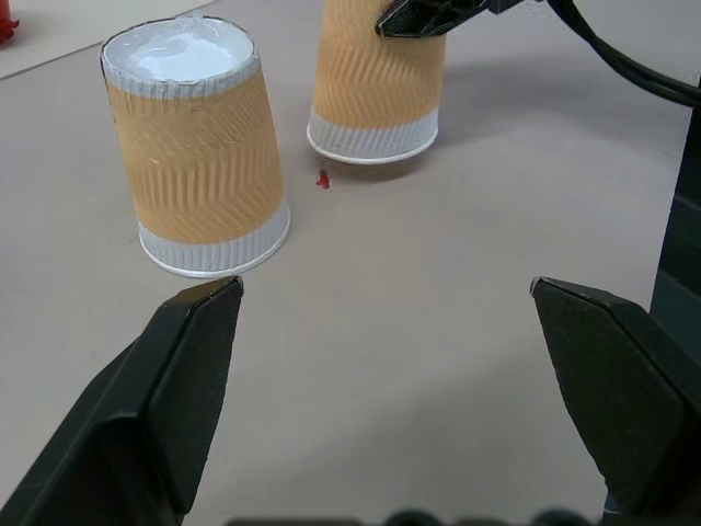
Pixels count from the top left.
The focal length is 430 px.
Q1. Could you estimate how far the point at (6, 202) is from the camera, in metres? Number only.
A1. 0.222

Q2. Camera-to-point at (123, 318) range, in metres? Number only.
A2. 0.188

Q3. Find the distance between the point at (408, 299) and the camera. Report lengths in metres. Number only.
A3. 0.206

